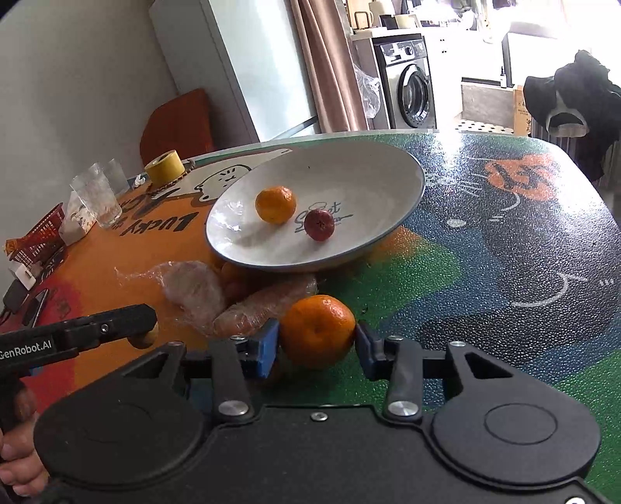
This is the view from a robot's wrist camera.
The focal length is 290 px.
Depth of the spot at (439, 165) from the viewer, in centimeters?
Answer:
The camera is 30.9 cm from the spot at (439, 165).
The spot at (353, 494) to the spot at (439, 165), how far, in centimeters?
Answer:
34.0 cm
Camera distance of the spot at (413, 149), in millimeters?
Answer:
355 mm.
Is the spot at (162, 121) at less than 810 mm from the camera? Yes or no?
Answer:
No.
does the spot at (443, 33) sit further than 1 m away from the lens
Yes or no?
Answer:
Yes.
